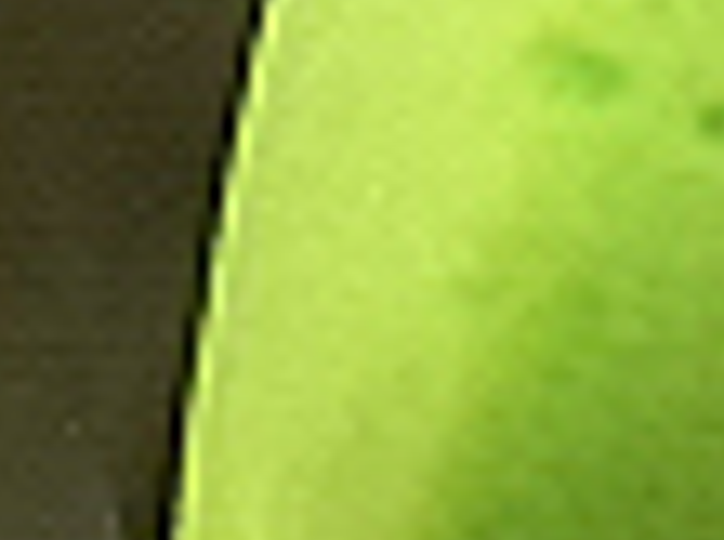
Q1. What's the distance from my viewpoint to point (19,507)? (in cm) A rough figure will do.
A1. Roughly 25 cm

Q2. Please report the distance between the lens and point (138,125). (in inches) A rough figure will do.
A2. Roughly 8 in

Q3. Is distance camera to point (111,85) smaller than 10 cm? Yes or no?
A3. No

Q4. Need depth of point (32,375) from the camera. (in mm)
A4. Roughly 254 mm

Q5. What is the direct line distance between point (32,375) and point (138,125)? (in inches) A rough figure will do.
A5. Roughly 3 in

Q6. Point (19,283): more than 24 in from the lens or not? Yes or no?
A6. No

